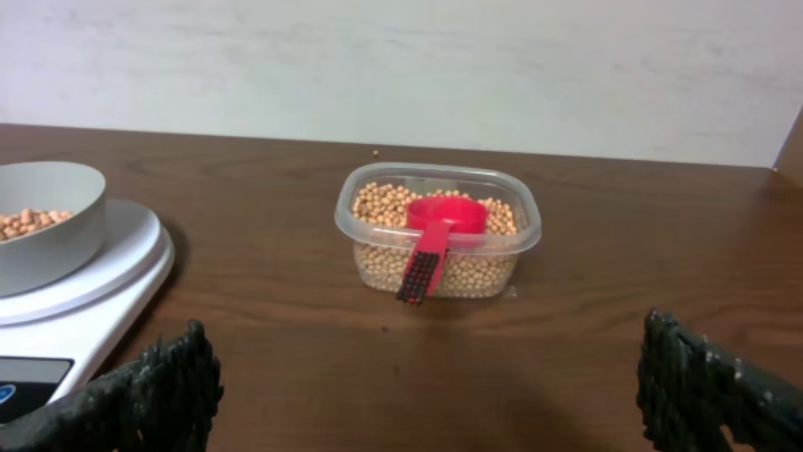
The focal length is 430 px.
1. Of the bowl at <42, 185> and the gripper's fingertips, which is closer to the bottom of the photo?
The gripper's fingertips are nearer the bottom of the photo than the bowl at <42, 185>.
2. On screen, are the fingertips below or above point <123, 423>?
The fingertips appear above point <123, 423> in the photo.
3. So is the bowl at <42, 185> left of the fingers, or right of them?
Pretty sure it's left.
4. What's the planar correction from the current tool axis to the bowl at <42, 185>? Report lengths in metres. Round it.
Move 0.29 metres to the left and 0.05 metres down.
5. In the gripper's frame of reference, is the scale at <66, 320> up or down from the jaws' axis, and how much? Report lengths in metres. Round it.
You'd move 0.11 metres down.
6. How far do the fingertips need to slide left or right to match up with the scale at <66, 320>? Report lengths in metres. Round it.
Just about 0.23 metres to the left.
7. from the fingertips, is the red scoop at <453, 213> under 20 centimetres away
no
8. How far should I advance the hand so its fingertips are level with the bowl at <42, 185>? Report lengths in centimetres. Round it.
About 23 centimetres.
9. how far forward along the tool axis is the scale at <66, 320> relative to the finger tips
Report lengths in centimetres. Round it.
Estimated 15 centimetres.
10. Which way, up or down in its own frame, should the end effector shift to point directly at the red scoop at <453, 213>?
Move down.
